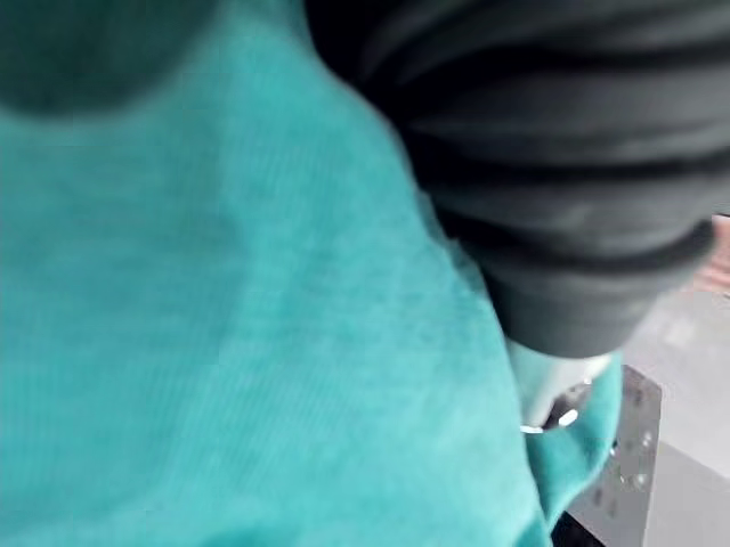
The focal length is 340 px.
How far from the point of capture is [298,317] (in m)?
0.056

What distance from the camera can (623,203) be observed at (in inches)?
1.76

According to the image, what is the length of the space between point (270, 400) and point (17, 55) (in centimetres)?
5.6

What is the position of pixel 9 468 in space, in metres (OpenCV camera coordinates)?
(-0.047, 0.024, 0.044)

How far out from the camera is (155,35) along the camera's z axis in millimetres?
44

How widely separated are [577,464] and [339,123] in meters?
0.111

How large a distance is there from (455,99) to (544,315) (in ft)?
0.150

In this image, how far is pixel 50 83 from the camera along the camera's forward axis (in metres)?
0.042

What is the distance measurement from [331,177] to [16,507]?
0.205 ft

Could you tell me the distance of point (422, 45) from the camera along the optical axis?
4.4cm

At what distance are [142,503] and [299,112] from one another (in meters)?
0.063

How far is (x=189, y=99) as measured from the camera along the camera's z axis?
0.046 m

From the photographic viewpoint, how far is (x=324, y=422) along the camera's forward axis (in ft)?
0.199

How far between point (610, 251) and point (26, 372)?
0.089m

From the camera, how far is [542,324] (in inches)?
2.81

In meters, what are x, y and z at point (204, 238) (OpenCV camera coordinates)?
(-0.025, -0.007, 0.051)

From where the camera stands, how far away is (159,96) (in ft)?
0.150

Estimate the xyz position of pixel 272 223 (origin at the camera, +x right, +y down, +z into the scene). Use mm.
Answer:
(-15, -9, 52)
